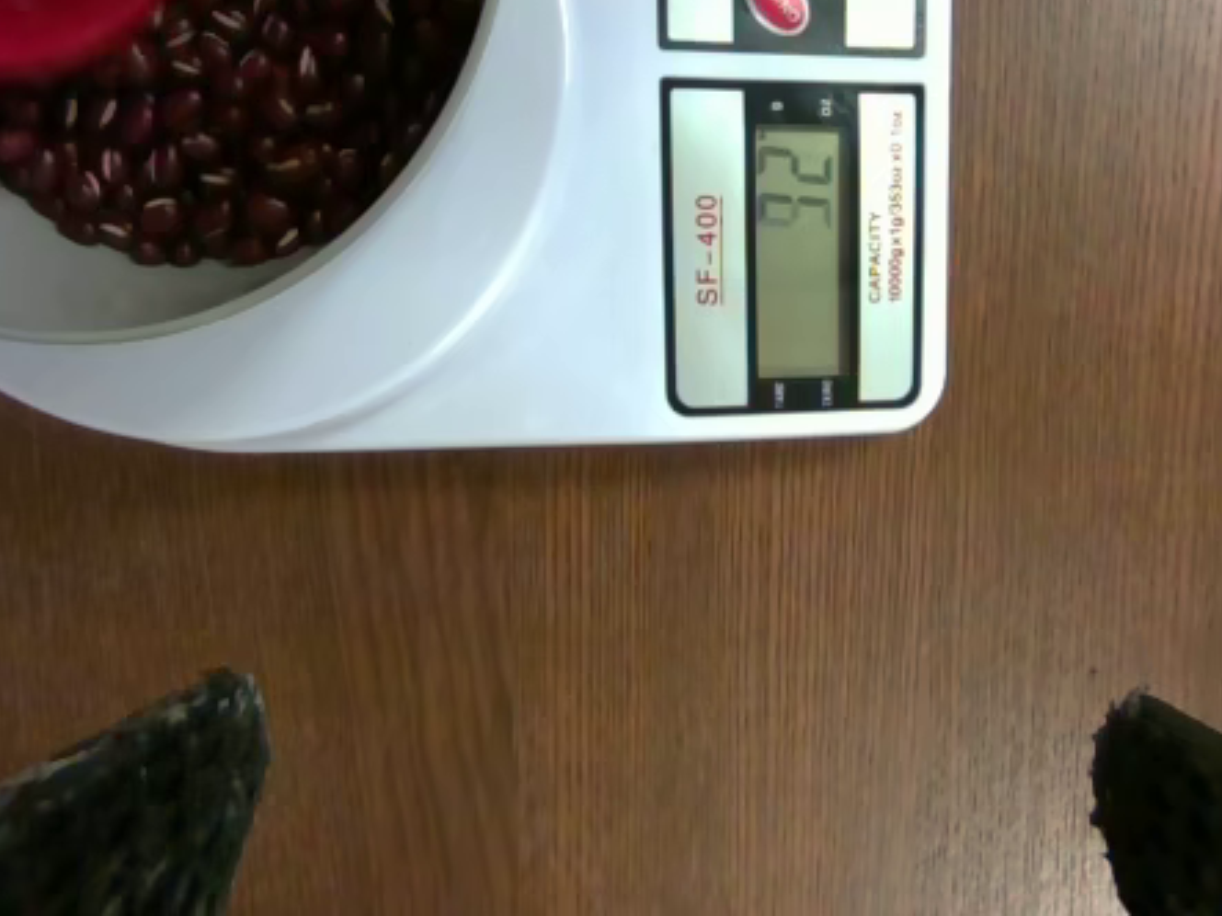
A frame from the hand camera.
- Cropping away the half of the image without the display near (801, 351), which half would be kept, left or right?
- right
- Turned upside down by a half turn, would the image show the display in its right half?
- no
